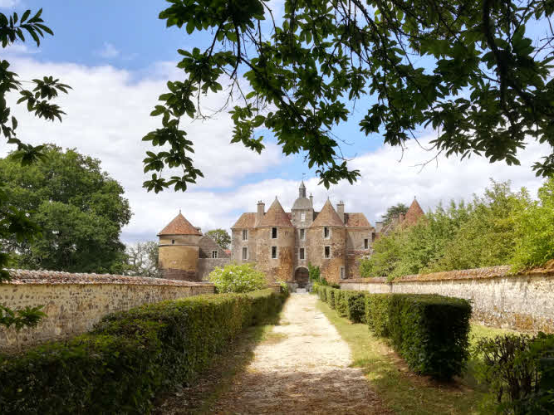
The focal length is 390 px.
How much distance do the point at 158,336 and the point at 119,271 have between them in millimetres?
32416

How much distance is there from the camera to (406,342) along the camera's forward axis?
26.4 ft

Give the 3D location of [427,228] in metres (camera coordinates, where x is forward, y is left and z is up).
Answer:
(24.89, -9.66, -1.36)

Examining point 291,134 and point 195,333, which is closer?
point 291,134

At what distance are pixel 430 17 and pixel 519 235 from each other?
15.3m

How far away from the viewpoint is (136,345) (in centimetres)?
408

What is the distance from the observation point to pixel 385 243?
3086 centimetres

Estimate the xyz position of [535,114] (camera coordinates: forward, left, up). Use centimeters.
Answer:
(348, -234, 84)

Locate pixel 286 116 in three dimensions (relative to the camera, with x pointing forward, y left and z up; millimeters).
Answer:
(5323, -126, 1236)

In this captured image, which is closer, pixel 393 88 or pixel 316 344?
pixel 393 88

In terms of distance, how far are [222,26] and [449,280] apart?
14.0 meters

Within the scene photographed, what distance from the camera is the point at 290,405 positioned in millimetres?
6137

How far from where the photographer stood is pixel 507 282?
36.2ft

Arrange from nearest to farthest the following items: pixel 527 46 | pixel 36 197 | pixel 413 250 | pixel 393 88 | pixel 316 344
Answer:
pixel 527 46
pixel 393 88
pixel 316 344
pixel 413 250
pixel 36 197

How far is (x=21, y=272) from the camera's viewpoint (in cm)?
1039

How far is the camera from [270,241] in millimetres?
49540

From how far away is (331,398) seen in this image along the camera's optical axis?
6407 millimetres

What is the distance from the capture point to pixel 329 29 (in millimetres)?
5303

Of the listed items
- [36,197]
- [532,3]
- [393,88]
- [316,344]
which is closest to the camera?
[532,3]

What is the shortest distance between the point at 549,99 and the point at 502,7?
4.54ft

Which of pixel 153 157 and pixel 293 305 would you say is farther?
pixel 293 305

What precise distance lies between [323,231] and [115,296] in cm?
3724

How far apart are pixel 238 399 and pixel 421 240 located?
2106cm
